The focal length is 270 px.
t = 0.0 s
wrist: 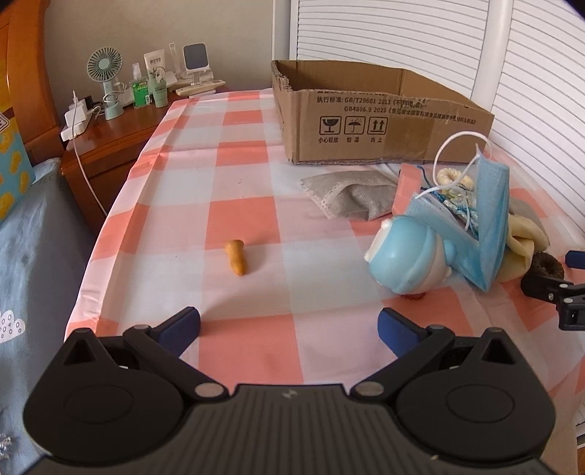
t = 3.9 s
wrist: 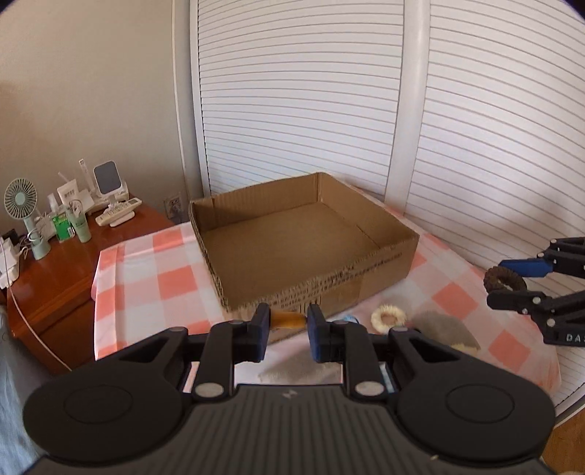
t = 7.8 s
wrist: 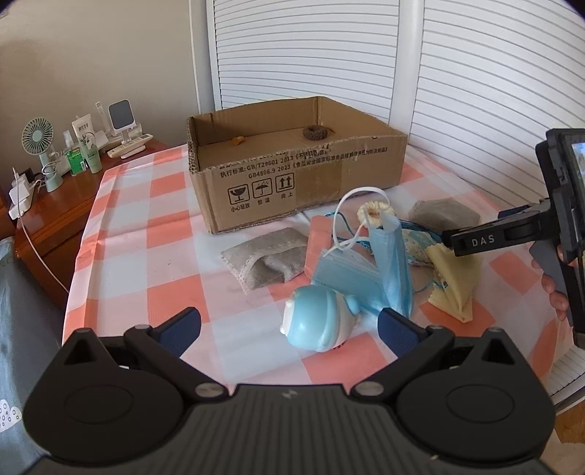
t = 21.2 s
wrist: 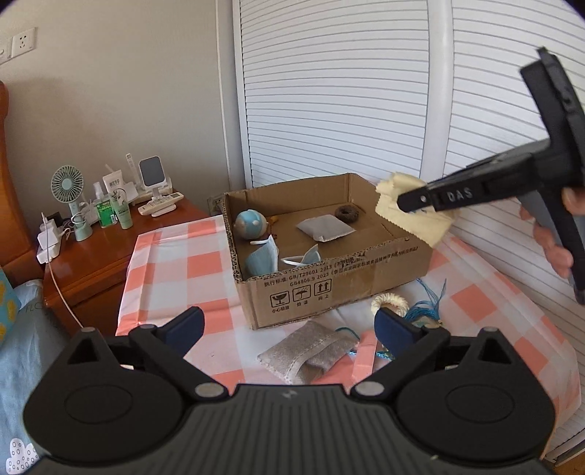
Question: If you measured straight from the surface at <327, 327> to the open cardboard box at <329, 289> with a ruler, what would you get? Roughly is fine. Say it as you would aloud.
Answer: five centimetres

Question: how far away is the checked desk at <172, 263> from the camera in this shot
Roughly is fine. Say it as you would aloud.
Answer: forty-one centimetres

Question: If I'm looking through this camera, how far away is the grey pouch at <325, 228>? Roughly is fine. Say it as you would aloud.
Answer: forty-one centimetres

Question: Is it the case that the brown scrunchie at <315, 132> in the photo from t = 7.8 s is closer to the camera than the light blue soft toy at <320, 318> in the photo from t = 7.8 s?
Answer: nope

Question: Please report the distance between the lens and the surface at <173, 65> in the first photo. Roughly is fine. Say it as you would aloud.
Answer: seventy-one centimetres

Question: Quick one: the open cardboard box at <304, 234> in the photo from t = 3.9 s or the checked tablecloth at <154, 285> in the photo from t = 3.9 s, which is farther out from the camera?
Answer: the open cardboard box

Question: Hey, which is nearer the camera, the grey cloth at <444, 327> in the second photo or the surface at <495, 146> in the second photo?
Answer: the grey cloth at <444, 327> in the second photo

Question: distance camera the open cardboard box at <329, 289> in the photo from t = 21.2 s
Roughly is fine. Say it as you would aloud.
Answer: thirty centimetres

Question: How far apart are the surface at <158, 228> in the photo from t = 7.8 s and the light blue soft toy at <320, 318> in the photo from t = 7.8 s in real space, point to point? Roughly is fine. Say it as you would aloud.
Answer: twenty-three centimetres

